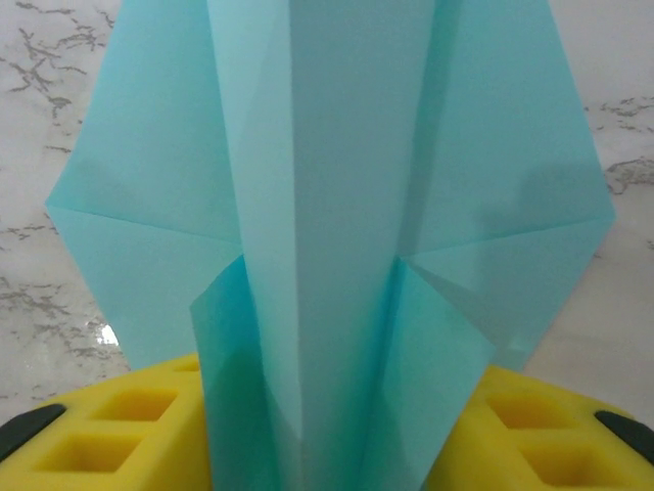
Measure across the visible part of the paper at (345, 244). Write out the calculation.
Real span ~ 12.9 cm
Opposite edges: (66, 244), (597, 244)
Apparent span = 597 - 66 = 531 px
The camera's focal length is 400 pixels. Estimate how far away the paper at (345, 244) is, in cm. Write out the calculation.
Distance from the camera = focal length * real span / apparent span = 400 * 12.9 / 531 = 9.7 cm
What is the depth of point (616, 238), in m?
0.096
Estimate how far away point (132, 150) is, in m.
0.097
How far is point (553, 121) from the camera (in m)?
0.096
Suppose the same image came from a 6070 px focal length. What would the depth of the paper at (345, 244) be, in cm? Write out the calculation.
Distance from the camera = focal length * real span / apparent span = 6070 * 12.9 / 531 = 147.5 cm
